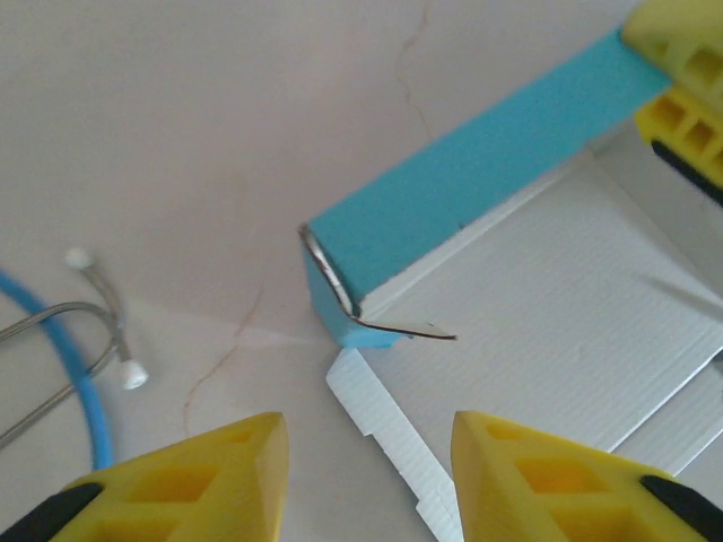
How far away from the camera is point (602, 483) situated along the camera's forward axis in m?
0.06

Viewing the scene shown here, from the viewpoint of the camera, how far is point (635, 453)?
0.23m

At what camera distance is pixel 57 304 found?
23.7 centimetres

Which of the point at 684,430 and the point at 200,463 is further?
the point at 684,430

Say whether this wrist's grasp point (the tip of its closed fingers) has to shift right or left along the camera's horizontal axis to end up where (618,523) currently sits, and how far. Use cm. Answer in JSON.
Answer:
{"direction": "right", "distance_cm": 3.2}

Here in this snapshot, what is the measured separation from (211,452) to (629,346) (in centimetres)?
24.6

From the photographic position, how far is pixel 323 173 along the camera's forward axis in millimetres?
267

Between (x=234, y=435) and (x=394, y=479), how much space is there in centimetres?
16.6

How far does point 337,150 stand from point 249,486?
0.754 ft

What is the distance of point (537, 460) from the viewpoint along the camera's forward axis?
0.230ft

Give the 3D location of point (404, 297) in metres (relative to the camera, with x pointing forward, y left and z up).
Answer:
(0.249, -0.024, -0.015)

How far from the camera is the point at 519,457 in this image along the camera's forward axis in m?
0.07

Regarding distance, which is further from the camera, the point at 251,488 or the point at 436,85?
the point at 436,85

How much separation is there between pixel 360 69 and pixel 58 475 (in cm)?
28.4

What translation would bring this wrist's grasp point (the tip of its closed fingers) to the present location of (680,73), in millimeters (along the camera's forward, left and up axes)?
(35, -91, 92)

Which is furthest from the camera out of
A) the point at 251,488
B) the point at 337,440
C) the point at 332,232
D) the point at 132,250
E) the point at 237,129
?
the point at 237,129

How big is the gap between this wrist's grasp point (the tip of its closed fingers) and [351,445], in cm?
14.5

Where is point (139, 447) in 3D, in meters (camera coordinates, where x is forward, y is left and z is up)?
(0.222, 0.112, -0.089)

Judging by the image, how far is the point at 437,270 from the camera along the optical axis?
254 millimetres

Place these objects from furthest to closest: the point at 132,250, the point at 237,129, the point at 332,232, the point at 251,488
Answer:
the point at 237,129
the point at 132,250
the point at 332,232
the point at 251,488

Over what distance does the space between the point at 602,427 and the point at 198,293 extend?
23.0 centimetres

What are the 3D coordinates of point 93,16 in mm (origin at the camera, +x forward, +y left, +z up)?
(289, 177, 167)

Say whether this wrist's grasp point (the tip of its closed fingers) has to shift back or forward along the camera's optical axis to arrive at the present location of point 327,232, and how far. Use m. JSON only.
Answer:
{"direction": "forward", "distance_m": 0.021}

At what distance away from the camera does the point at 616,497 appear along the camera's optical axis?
5.9 cm

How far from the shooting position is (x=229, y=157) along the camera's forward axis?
26.7 centimetres

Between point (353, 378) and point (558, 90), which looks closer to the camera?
point (558, 90)
